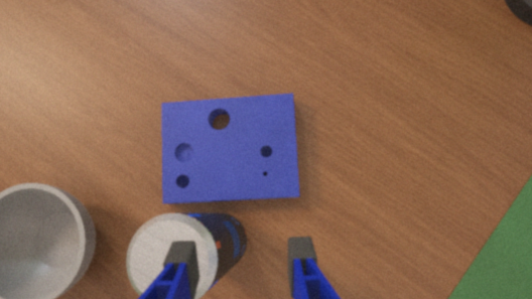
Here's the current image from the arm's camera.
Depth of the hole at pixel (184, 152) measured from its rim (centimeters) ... 0.5 centimeters
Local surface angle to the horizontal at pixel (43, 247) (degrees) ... 0 deg
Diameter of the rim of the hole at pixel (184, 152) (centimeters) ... 1.8 centimeters
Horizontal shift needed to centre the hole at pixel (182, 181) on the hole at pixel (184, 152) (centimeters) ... 2.7 centimeters
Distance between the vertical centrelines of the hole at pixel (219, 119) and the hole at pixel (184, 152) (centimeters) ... 4.6 centimeters
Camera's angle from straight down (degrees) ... 12 deg
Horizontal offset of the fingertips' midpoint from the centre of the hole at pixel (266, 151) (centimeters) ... 7.5 centimeters
